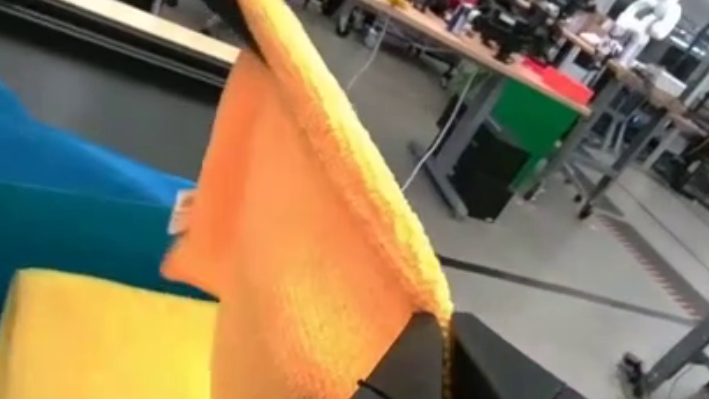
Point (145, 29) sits 537 mm from the camera.
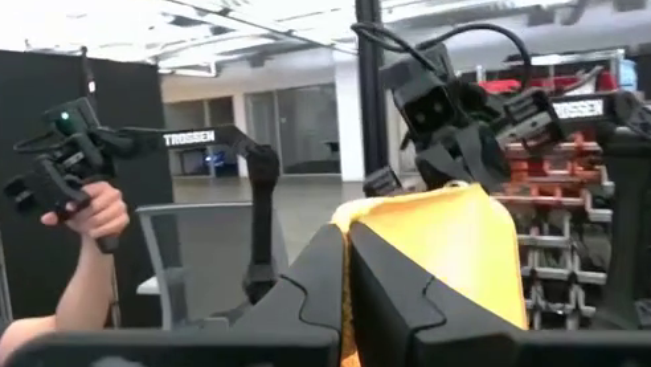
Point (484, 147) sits 380 mm from the camera.
